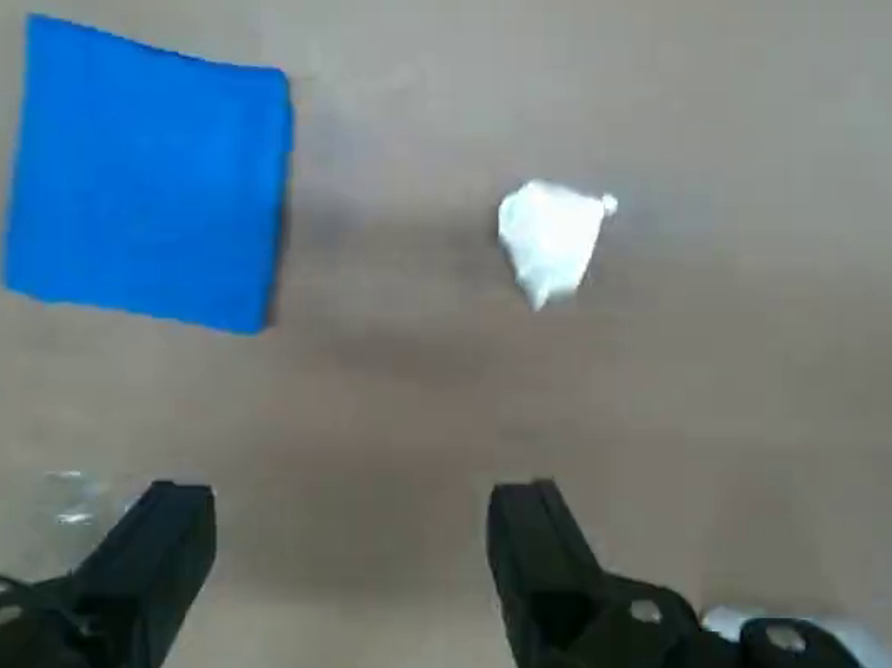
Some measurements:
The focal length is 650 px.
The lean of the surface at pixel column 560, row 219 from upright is 74 deg.
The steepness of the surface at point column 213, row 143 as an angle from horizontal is 4 deg.
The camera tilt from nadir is 17 deg.
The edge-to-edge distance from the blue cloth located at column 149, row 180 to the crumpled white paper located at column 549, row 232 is 0.149 m.
